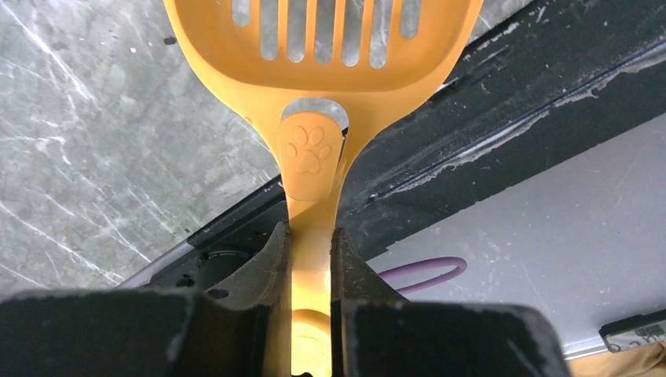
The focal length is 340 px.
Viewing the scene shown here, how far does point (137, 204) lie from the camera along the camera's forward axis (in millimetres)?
272

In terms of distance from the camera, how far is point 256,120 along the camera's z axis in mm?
116

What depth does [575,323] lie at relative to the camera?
0.444 meters

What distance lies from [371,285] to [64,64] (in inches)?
8.54

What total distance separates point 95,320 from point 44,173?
0.286 metres

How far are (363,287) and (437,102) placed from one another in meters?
0.163

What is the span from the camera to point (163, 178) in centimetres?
25.4

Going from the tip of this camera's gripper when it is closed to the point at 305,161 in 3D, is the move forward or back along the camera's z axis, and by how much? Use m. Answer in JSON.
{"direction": "back", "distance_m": 0.039}

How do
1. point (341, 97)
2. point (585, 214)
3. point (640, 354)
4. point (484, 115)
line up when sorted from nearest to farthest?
point (341, 97) < point (484, 115) < point (585, 214) < point (640, 354)

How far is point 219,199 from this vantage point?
0.888 ft

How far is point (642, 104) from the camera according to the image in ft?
0.699

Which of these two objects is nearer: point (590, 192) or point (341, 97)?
point (341, 97)

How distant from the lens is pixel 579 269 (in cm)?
34.8

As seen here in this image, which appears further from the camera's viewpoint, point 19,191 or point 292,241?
point 19,191

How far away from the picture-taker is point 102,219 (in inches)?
11.19

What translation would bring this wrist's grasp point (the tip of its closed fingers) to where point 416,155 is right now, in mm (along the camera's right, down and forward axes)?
(66, -42, 92)

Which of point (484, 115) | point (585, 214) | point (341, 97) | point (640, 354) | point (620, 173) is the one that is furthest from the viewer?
point (640, 354)

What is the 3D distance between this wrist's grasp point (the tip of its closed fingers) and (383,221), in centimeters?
14.5

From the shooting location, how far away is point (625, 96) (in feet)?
0.684

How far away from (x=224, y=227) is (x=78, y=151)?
0.118m

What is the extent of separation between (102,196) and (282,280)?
24.1 centimetres

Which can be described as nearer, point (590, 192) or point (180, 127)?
point (180, 127)

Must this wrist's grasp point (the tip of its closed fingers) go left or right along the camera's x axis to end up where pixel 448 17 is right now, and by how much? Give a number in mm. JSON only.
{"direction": "right", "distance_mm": 45}

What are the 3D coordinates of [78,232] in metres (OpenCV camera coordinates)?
(-0.222, 0.036, 0.294)

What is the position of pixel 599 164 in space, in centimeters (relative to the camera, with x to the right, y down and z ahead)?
(19.8, -1.9, 24.8)

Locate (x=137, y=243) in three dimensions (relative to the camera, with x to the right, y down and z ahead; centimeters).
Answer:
(-17.8, 4.8, 30.7)

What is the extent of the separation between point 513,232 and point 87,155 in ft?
1.139
